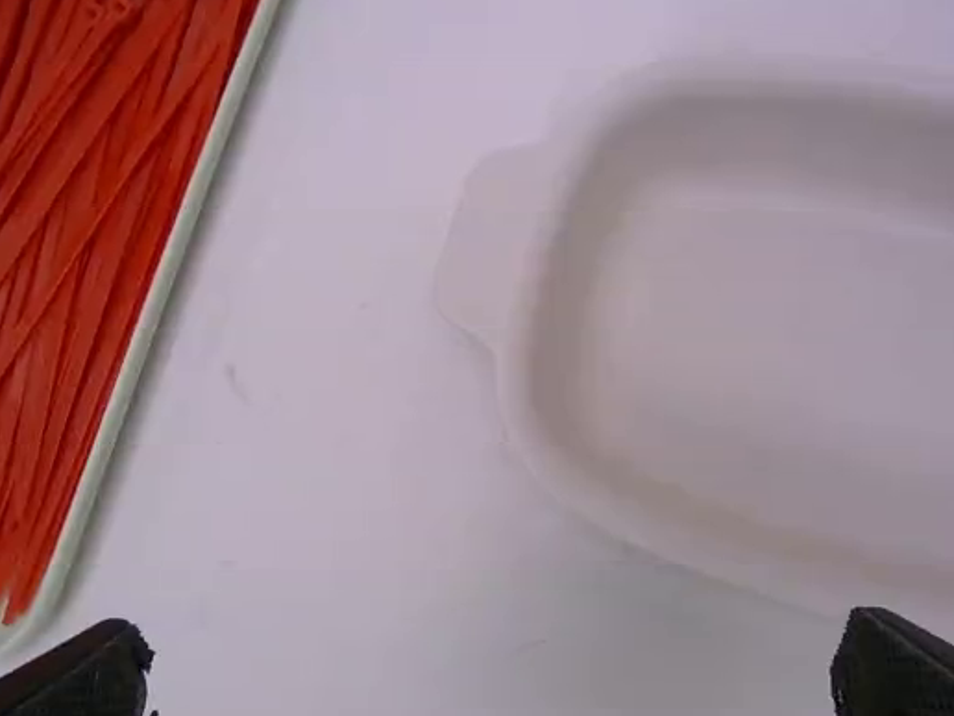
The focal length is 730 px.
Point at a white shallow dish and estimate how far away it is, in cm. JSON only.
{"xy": [771, 300], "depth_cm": 23.2}
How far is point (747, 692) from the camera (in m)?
0.21
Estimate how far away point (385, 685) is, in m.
0.23
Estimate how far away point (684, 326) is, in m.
0.23
